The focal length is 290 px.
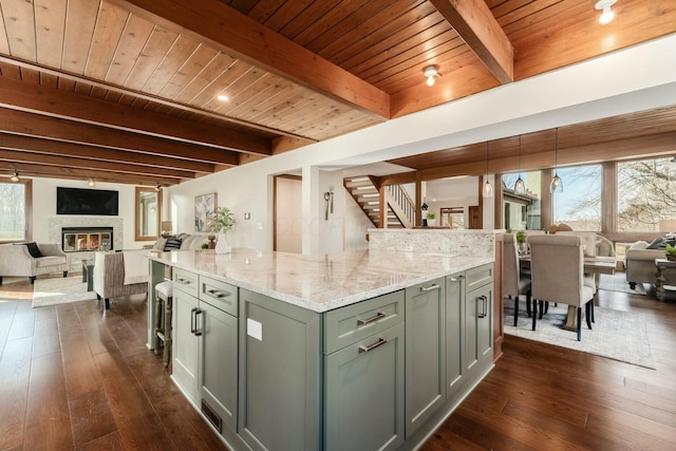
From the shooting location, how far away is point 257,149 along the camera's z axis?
4797 millimetres

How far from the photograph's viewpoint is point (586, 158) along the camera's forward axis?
525 centimetres

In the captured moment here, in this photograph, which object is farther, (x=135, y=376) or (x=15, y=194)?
(x=15, y=194)

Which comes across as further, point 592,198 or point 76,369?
point 592,198

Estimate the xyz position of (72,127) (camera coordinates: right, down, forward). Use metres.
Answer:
(-3.55, -1.31, 3.92)

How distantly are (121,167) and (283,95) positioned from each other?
207 inches

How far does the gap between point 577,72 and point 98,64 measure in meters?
3.59

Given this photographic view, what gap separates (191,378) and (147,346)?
1.29 meters

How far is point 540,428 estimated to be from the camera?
5.87 feet

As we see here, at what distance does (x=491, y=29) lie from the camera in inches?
77.5

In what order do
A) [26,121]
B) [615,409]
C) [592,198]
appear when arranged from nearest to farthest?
[615,409] < [26,121] < [592,198]

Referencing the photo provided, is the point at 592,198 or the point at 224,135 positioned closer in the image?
the point at 224,135

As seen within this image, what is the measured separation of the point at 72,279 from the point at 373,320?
7.87 metres

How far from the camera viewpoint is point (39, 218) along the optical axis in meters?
7.46

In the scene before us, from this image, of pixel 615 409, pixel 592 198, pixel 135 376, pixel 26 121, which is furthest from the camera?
pixel 592 198

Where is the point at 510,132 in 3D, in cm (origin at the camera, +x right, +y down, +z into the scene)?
(166, -90, 283)

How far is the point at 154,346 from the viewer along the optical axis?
9.27ft

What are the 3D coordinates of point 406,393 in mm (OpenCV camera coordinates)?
(348, 858, 1499)

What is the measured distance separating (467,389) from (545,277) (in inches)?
73.2

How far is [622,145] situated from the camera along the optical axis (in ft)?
16.1

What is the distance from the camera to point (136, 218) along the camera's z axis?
8.88 metres

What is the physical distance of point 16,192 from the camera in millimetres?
7246

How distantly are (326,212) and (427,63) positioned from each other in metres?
2.72
